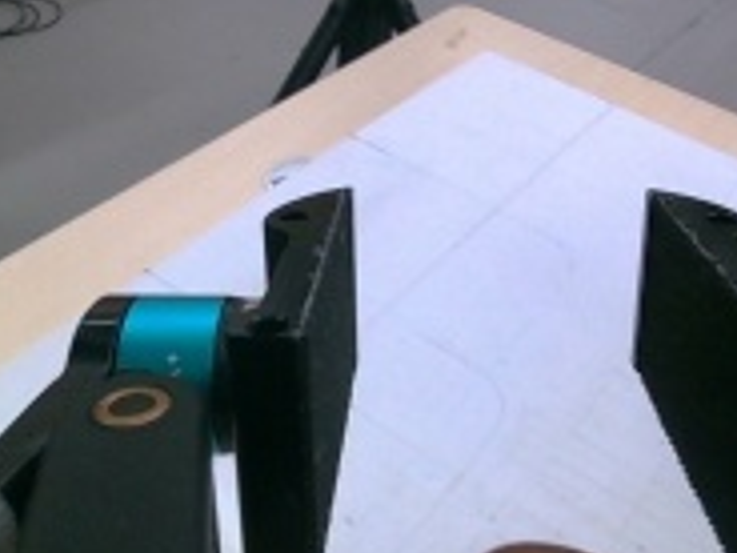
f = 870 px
Input: Could you estimate how far pixel (358, 2) is from the camera?
(A) 262.5 cm
(B) 96.4 cm
(C) 433.2 cm
(D) 159.1 cm
Output: D
Input: depth from camera for pixel (426, 278)
(A) 55.5 cm
(B) 102.2 cm
Output: A
Input: Work out how much farther pixel (506, 450) lies from the camera than pixel (254, 390) does.
(A) 252.6 cm
(B) 72.3 cm
(C) 135.2 cm
(D) 38.7 cm
Output: D
Input: Compute the norm of the vector from pixel (254, 390) to pixel (314, 50).
(A) 302.4 cm
(B) 568.7 cm
(C) 160.8 cm
Output: C
Input: distance camera pixel (706, 326)
(A) 8.6 cm
(B) 16.3 cm
Output: A
Input: Give the depth of pixel (458, 470) relative to the camera.
(A) 92.7 cm
(B) 22.2 cm
(C) 45.4 cm
(D) 189.6 cm
Output: C
